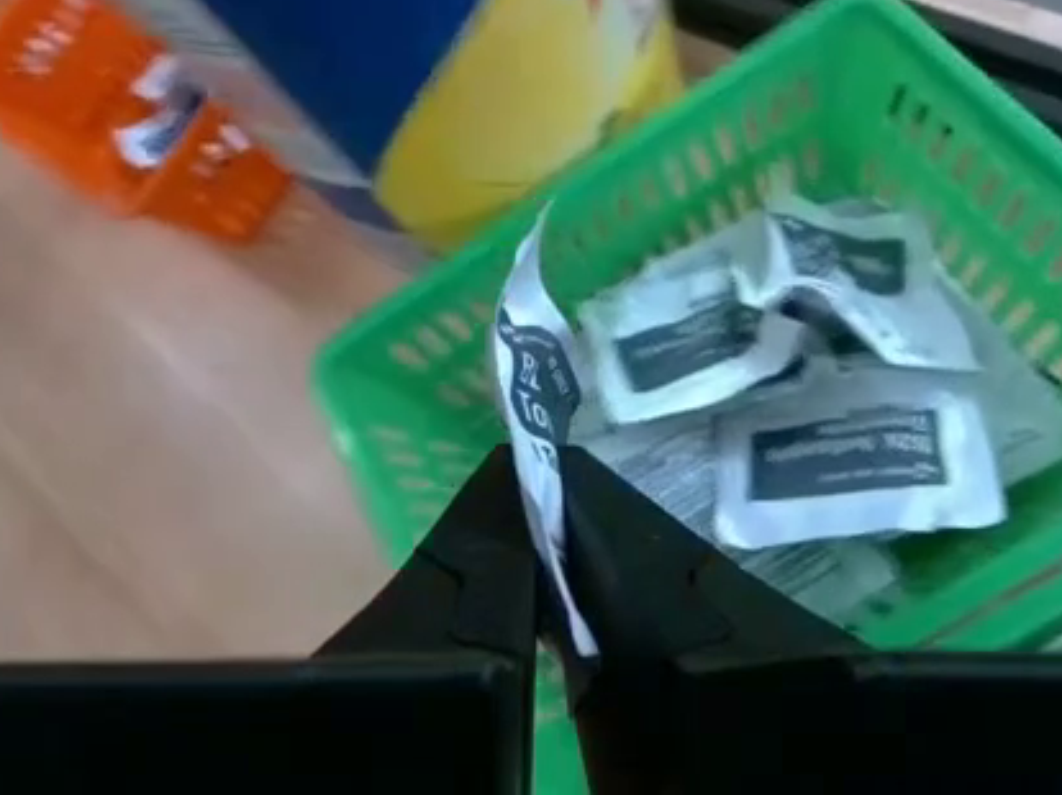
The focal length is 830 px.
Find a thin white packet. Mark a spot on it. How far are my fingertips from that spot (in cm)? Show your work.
Where the fingertips would meet: pixel (548, 473), depth ≈ 10.9 cm
Thin white packet: pixel (855, 260), depth ≈ 18.8 cm
Ahead = object depth - fingertip depth = 18.8 - 10.9 = 7.9 cm
Right of the fingertips ≈ 7.7 cm
Down from the fingertips ≈ -3.5 cm
Total distance = √(ahead² + right² + down²) = √(7.9² + 7.7² + (-3.5)²) = 11.6 cm
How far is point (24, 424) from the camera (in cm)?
29.7
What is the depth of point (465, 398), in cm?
22.2
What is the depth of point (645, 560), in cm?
7.2
